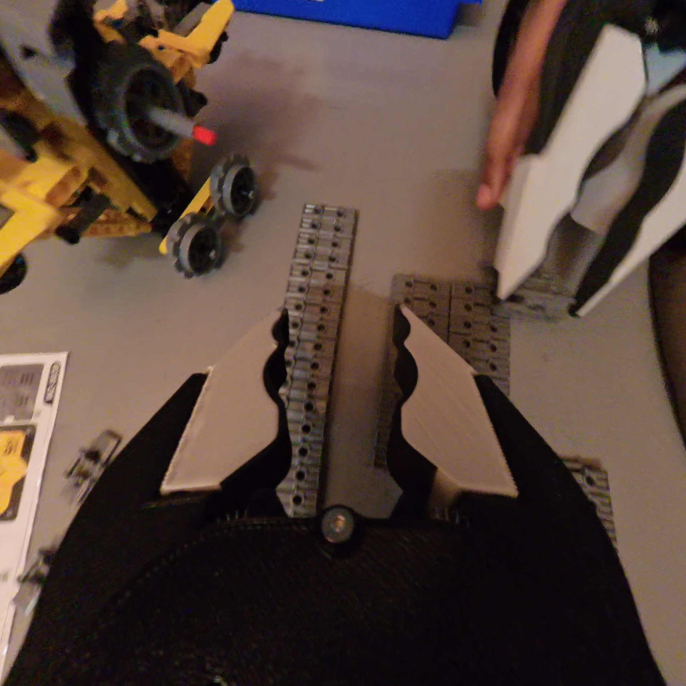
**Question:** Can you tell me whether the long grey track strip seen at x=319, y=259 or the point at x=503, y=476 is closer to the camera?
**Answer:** That would be the point at x=503, y=476.

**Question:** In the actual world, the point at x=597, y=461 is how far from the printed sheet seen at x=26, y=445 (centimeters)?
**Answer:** Best guess: 33.0 centimeters.

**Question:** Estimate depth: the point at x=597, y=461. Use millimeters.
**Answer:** I'd estimate 167 millimeters.

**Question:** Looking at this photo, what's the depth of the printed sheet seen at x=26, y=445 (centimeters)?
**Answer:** It's 16.6 centimeters away.

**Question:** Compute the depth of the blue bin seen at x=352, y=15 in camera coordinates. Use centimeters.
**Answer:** I'd say 25.4 centimeters.

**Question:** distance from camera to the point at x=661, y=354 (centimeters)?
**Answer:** I'd say 18.4 centimeters.

